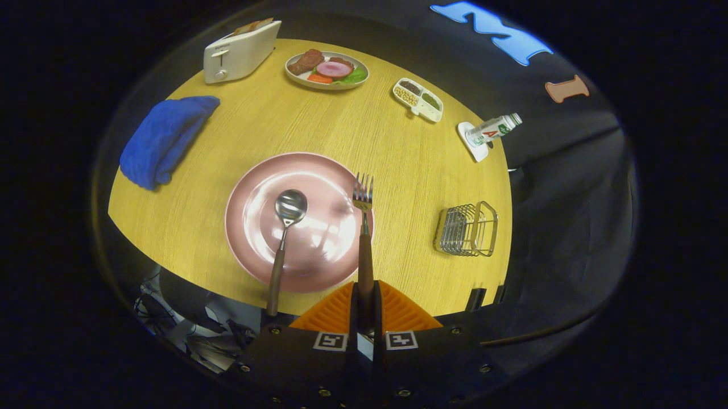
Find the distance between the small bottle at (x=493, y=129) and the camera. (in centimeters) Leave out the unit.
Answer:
40.0
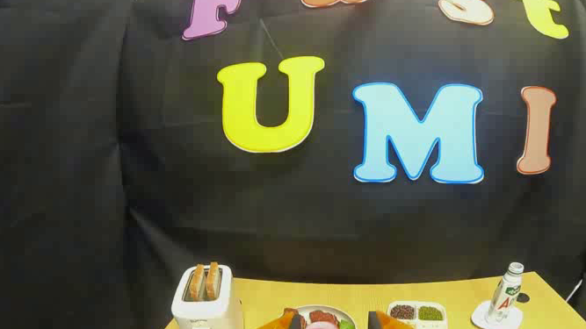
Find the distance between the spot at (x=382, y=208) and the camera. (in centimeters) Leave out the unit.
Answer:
75.4
